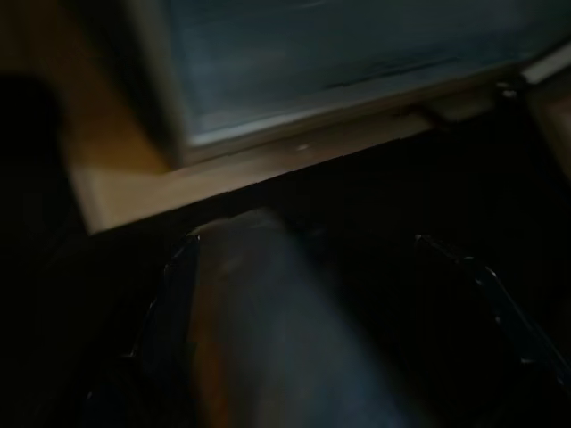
Along the viewing direction, how far away is pixel [384, 46] in cm? -> 33.2 cm
Along the viewing direction, how far away is pixel [533, 20] in cm? -> 38.6 cm
Along the viewing direction, how far away is pixel [439, 246] in cm? -> 9.4 cm
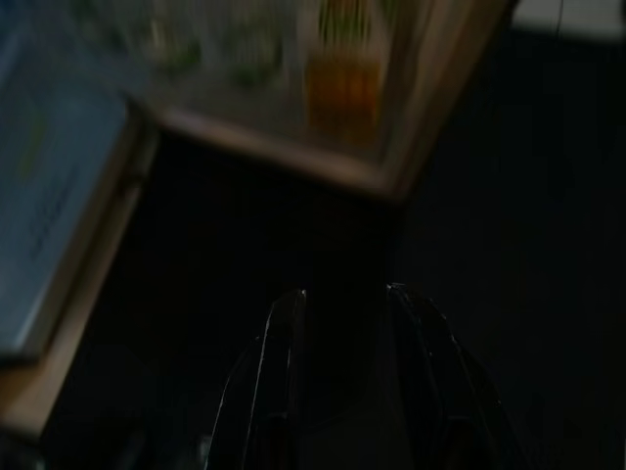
Along the viewing direction, how far away is pixel [406, 318] in cm? -> 9.4 cm
Along the viewing direction, how far away is pixel [293, 376] in cm? -> 7.5 cm
Along the viewing direction, how far away is pixel [281, 305] in cm? -> 10.4 cm
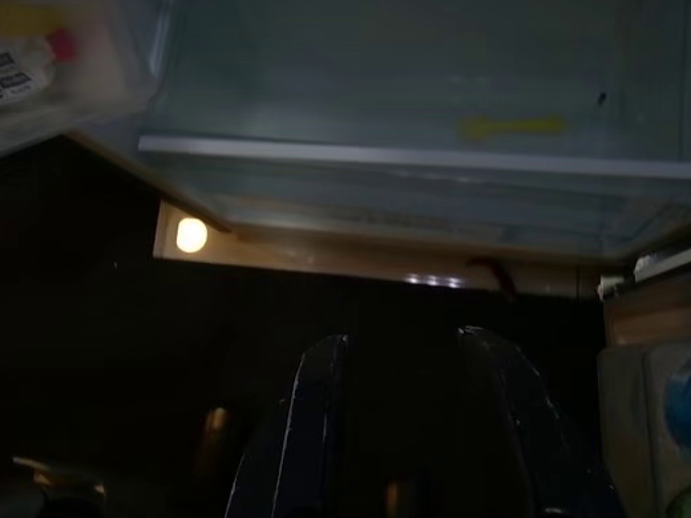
Along the viewing direction, how far away is pixel [372, 254] in cm? -> 72.3 cm
Along the viewing direction, how far away is pixel [296, 112] in cm? -> 67.1 cm
Along the viewing direction, how far away is pixel [318, 489] in cm? -> 6.8 cm
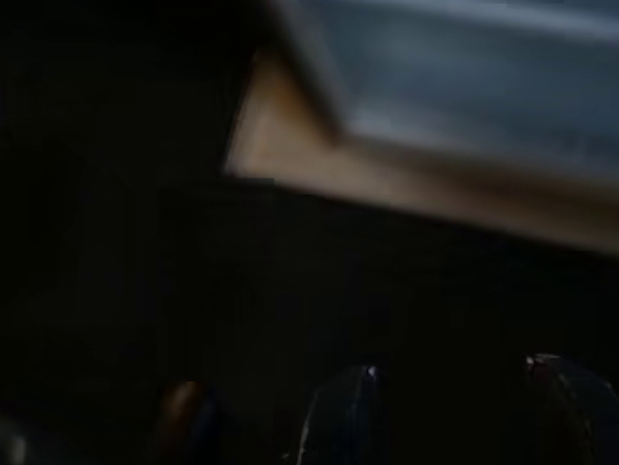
Along the viewing direction, how far away is pixel [572, 438] in cm? -> 8.3 cm
Along the viewing direction, how far away is pixel [563, 442] in cm? -> 8.5 cm
Along the viewing direction, how far away is pixel [186, 445] in cm? -> 69.1 cm
